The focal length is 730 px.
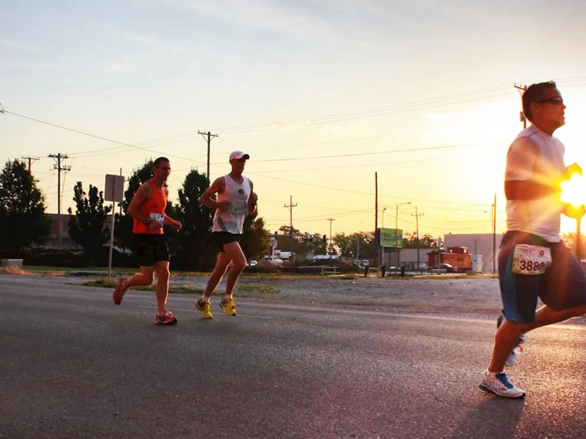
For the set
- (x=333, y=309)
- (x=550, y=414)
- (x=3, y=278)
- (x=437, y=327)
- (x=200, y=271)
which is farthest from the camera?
(x=200, y=271)

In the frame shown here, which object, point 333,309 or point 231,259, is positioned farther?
point 333,309

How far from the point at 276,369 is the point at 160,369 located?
81 cm

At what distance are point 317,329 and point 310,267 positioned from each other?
5917 cm

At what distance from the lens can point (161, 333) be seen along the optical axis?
704 centimetres

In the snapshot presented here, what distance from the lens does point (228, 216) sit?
8353 millimetres

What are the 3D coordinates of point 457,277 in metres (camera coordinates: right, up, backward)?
(8.77, -3.09, -39.33)

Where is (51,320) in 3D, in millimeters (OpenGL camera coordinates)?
(-2714, -1135, -8144)

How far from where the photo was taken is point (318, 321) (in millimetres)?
8399

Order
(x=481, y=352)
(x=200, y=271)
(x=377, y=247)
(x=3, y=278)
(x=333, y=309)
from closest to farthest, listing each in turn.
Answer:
(x=481, y=352)
(x=333, y=309)
(x=3, y=278)
(x=200, y=271)
(x=377, y=247)

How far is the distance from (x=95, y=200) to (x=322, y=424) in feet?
188

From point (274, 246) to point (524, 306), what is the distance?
49820 millimetres

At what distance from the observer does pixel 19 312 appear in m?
9.14

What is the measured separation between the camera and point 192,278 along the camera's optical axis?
28.2m

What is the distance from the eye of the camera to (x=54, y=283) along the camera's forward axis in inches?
796

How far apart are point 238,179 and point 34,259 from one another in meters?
51.6

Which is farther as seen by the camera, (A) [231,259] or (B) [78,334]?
(A) [231,259]

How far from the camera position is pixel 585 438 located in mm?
3331

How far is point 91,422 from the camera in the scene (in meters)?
3.71

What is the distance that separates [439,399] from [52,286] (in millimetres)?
14225

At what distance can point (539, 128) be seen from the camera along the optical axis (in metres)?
4.33

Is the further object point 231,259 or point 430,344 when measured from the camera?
point 231,259

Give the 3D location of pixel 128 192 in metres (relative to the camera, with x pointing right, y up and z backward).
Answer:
(-13.17, 2.14, -58.38)
